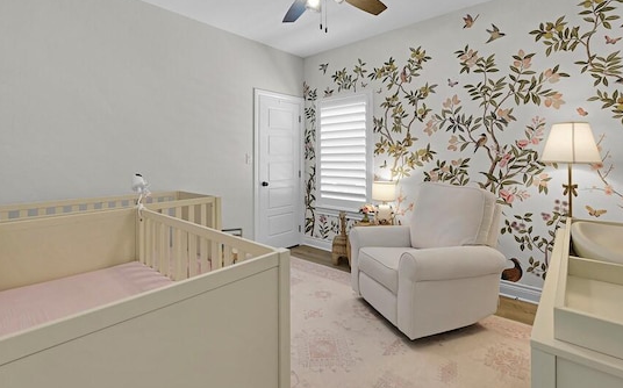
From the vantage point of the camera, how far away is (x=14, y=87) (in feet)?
7.20

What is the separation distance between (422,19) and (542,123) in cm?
149

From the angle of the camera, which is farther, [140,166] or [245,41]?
[245,41]

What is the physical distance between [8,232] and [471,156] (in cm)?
328

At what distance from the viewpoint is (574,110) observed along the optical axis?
244 centimetres

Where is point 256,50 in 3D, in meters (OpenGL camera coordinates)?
(-0.64, 1.66, -3.71)

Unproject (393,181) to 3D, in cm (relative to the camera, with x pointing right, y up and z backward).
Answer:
(88, 13, -348)

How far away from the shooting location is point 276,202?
13.4 ft

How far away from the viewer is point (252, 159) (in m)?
3.78

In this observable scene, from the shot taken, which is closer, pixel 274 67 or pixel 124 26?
pixel 124 26

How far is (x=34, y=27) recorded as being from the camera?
2259 mm

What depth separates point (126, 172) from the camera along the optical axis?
2765 mm

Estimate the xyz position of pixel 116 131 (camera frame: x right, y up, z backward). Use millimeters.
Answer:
(-1630, 523, -2695)

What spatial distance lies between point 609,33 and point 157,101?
11.8ft

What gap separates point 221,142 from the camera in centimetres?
347

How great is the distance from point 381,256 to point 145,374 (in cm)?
184

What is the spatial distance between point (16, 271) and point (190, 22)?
2.57 m

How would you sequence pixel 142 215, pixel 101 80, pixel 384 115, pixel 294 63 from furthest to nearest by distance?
pixel 294 63, pixel 384 115, pixel 101 80, pixel 142 215

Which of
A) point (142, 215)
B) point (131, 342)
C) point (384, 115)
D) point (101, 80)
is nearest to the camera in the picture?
point (131, 342)

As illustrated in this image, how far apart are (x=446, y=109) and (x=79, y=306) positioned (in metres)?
3.13

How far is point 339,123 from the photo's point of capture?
155 inches

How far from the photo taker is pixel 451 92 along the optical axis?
306cm

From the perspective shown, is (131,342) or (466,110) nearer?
(131,342)
